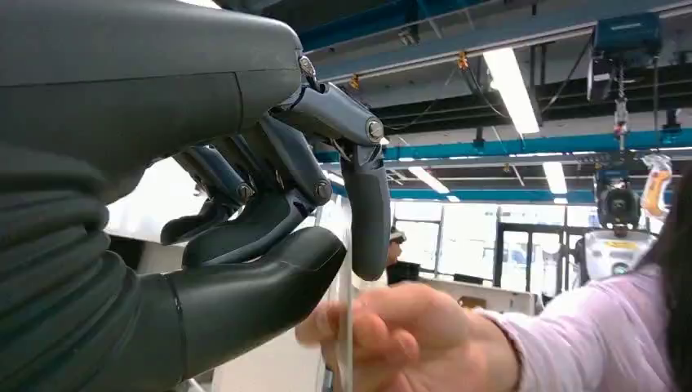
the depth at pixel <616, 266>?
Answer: Maybe 153.0 centimetres.
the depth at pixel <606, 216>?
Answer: Maybe 172.2 centimetres.
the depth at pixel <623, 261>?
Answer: Maybe 152.6 centimetres.
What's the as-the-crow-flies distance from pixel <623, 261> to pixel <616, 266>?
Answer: Just about 3.7 centimetres.
